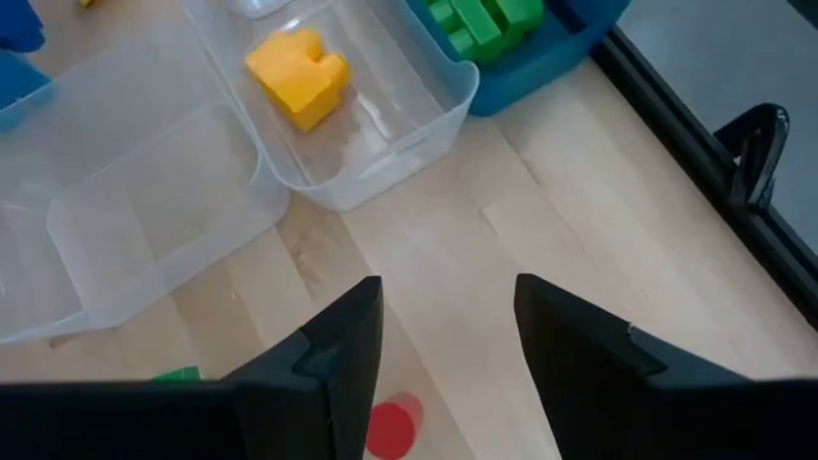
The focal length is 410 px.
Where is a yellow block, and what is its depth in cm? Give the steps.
Position in the image: (302, 76)
Opposite edges: (268, 37), (335, 108)
Apparent size = √((335 - 268)² + (108 - 37)²) = 98 px
True size ≈ 7.4 cm
Depth = focal length · true size / apparent size = 410 · 7.4 / 98 = 31.0 cm
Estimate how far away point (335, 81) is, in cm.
30.8
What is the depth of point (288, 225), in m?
0.32
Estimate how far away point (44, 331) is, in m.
0.25
